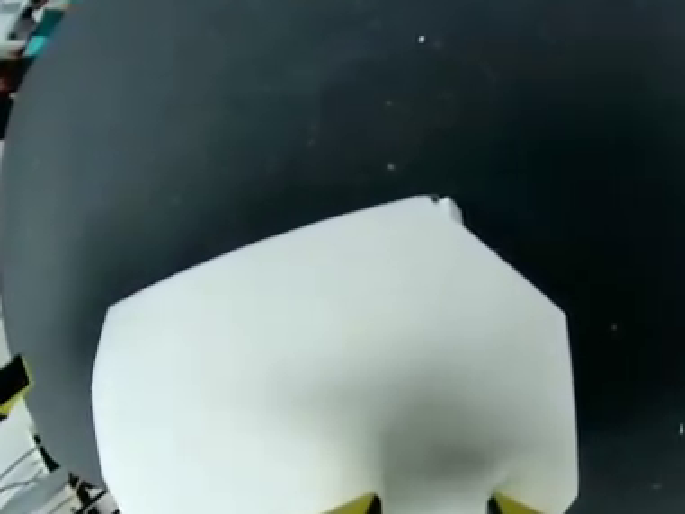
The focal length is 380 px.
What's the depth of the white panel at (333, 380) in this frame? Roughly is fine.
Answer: ~5 in
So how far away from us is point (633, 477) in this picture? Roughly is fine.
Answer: ~5 in
